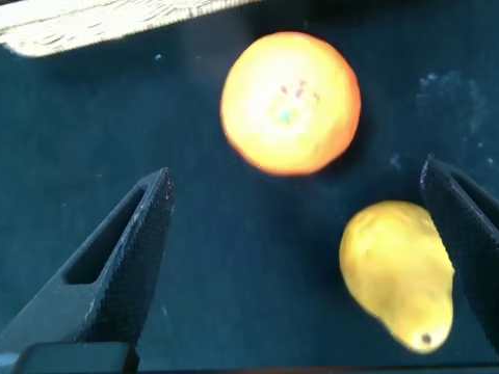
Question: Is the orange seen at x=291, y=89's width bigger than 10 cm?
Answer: Nope.

